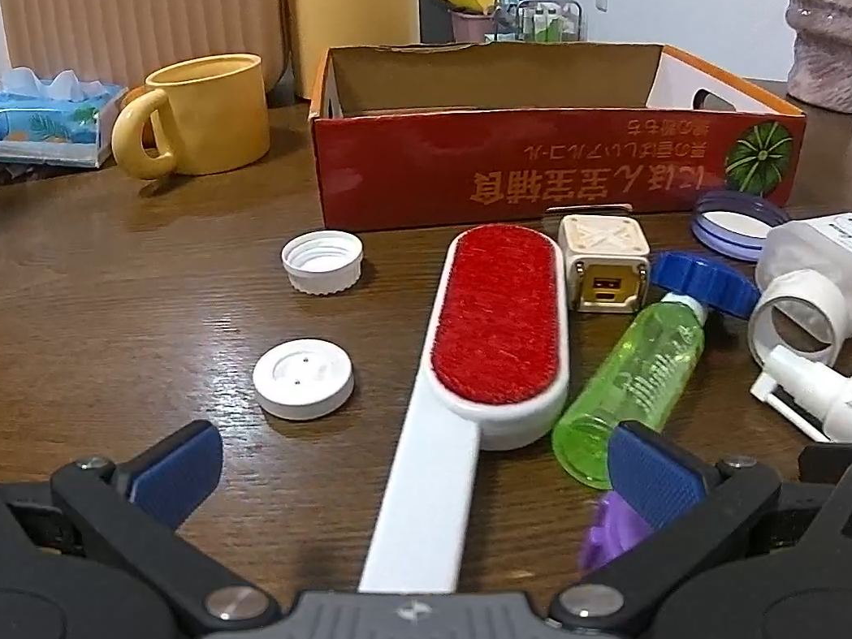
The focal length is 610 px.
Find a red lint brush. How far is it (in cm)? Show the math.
Pixel: (493, 364)
Endpoints: (410, 401), (541, 435)
Size in the image = √((541 − 410)² + (435 − 401)²) = 135 px
Real size ≈ 4.7 cm
Depth = focal length × real size / size in the image = 610 × 4.7 / 135 = 21.2 cm
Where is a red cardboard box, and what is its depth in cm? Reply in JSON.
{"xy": [475, 132], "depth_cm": 32.6}
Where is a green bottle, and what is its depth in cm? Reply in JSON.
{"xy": [642, 378], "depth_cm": 19.9}
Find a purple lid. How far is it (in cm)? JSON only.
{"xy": [620, 528], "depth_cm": 16.0}
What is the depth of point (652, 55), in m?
0.54
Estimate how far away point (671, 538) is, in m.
0.07
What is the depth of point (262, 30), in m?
0.55
